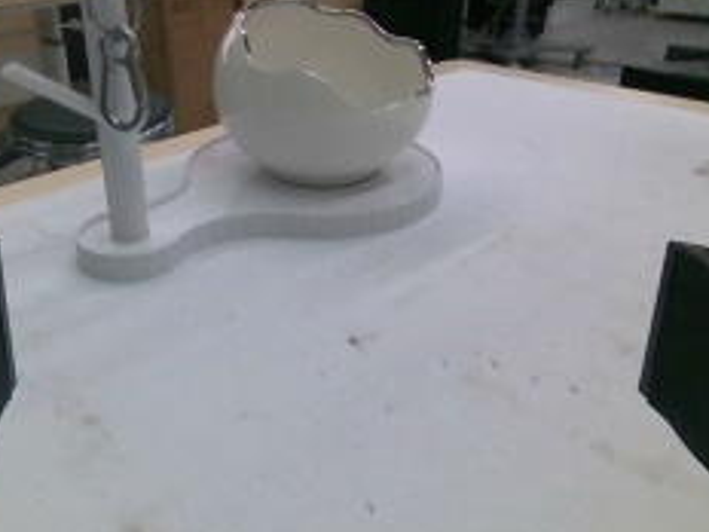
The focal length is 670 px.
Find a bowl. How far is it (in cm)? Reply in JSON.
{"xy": [328, 111], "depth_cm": 36.4}
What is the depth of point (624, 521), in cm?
20.5
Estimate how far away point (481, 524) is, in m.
0.204
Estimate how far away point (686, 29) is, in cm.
462.1
